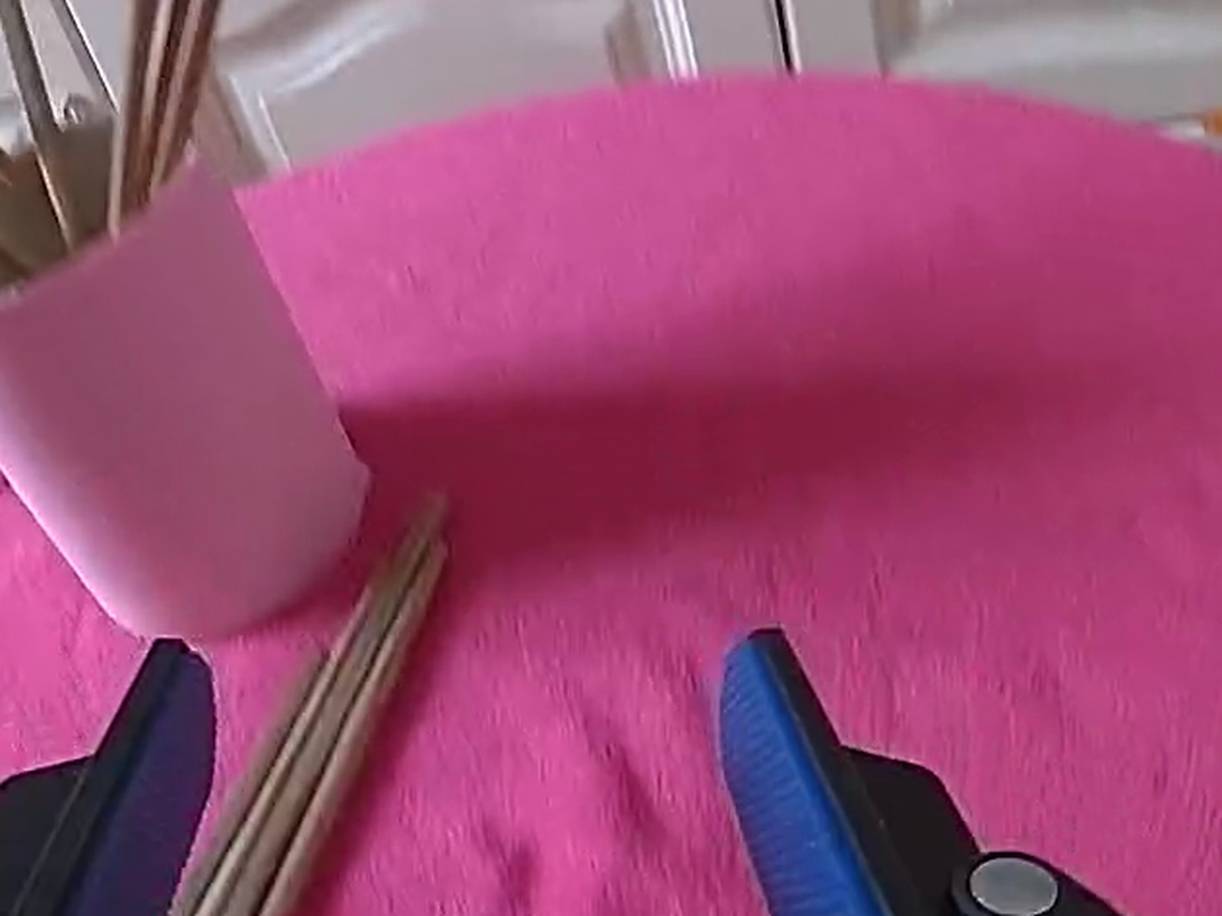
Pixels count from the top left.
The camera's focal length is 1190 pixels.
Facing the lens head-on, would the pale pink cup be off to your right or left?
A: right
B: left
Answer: A: right
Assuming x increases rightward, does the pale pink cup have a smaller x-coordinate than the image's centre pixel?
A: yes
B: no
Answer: A: yes
